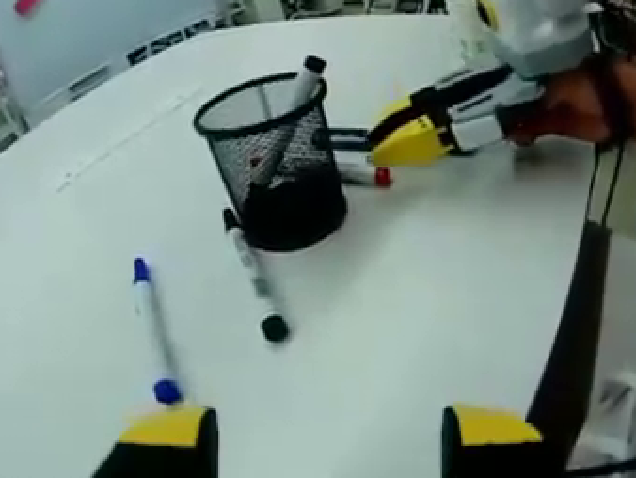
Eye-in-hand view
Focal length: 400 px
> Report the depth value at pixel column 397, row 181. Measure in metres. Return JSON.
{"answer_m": 0.306}
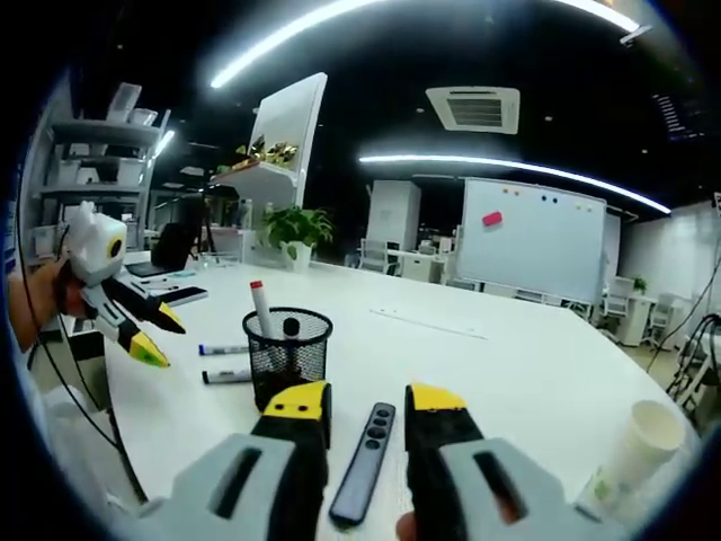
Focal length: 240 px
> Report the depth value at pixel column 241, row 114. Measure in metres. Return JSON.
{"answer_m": 2.620}
